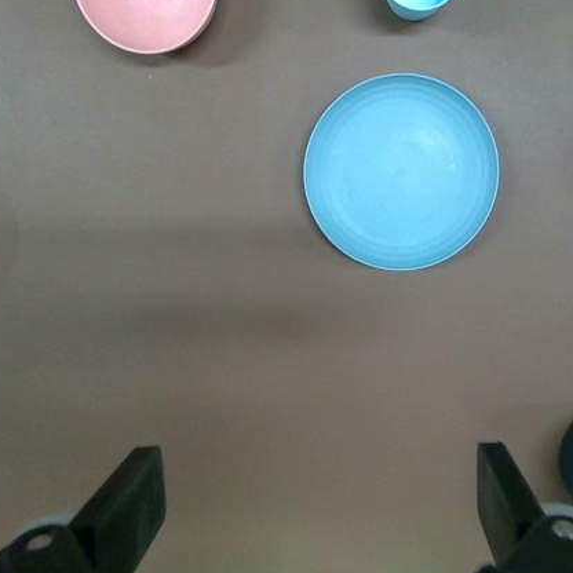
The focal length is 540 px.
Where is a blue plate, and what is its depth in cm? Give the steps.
Location: (401, 154)
Edge pixels: (305, 172), (499, 172)
Apparent span = 499 - 305 = 194 px
Real span ~ 20.1 cm
Depth = focal length * real span / apparent span = 540 * 20.1 / 194 = 55.9 cm
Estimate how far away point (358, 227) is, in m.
0.57
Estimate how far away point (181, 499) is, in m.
0.64
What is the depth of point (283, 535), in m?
0.64
